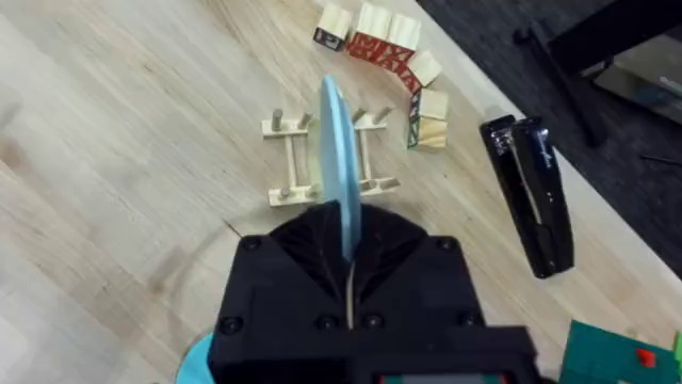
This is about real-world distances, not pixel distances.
A straight line from point (232, 255) to point (507, 29) would be 145.7 centimeters long.
Along the camera's viewing axis, point (83, 107) is 35.8 centimeters out.
Point (180, 352) has a depth from the camera of 35.7 centimeters.
The Euclidean distance from point (184, 329) to point (180, 352) measures 2.1 centimeters.
The distance between the lens and point (184, 329) is 35.9 centimeters.
